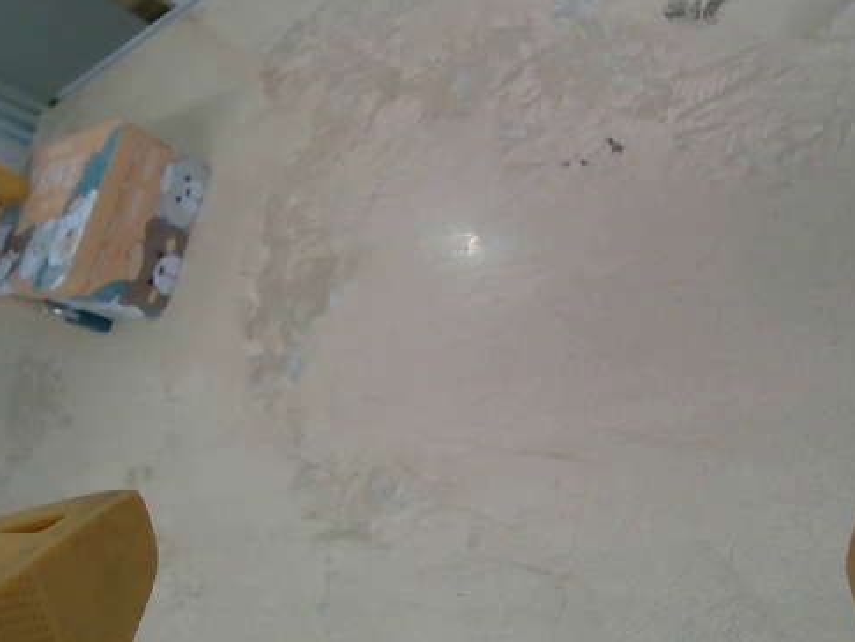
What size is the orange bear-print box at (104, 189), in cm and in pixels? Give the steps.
Actual span ≈ 12.9 cm
Opposite edges: (68, 302), (126, 124)
Span in the image = sqrt((126 - 68)^2 + (302 - 124)^2) = 187 px
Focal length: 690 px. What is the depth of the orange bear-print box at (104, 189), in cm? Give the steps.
Depth = focal length * actual span / span in the image = 690 * 12.9 / 187 = 47.6 cm
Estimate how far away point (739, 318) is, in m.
0.256
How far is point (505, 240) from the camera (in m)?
0.335
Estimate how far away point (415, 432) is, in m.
0.326
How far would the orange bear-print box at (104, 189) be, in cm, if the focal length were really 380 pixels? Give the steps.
Depth = focal length * actual span / span in the image = 380 * 12.9 / 187 = 26.2 cm
